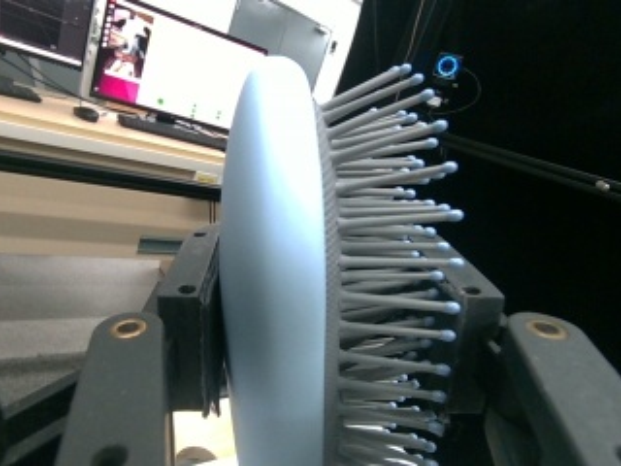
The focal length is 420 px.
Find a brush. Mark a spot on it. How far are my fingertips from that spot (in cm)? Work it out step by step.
Where the fingertips would meet: pixel (302, 261), depth ≈ 11.4 cm
Brush: pixel (330, 373), depth ≈ 7.5 cm
Forward = object depth − fingertip depth = 7.5 − 11.4 = -3.9 cm
Right of the fingertips ≈ 0.2 cm
Down from the fingertips ≈ 1.8 cm
Total distance = √(forward² + right² + down²) = √((-3.9)² + 0.2² + 1.8²) = 4.3 cm
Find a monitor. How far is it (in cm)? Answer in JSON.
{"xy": [169, 70], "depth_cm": 156.2}
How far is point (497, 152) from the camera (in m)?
1.128
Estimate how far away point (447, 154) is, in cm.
131.1
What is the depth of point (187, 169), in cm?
136.0
